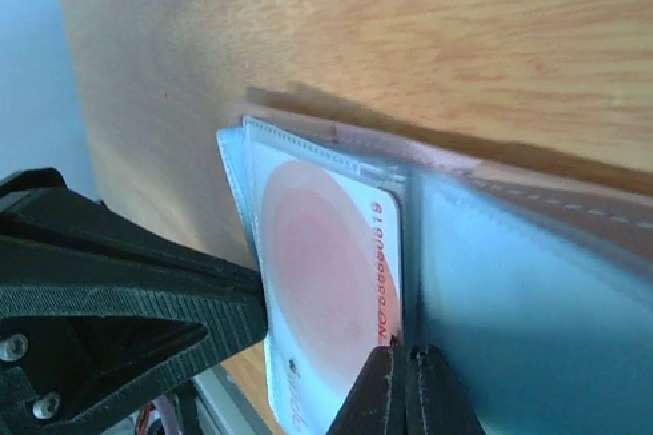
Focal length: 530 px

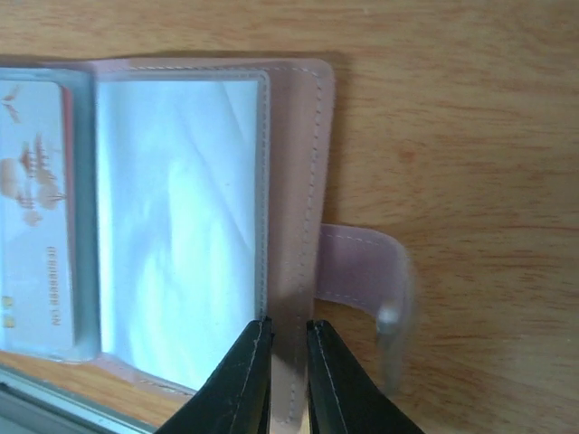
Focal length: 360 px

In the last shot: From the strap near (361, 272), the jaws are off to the left as seen in the photo.
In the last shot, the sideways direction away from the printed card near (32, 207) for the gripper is right.
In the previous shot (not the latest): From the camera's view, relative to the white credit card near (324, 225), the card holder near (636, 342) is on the right.
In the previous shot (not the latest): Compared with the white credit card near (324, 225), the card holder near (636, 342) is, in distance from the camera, closer.
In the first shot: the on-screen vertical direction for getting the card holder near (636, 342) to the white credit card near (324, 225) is up
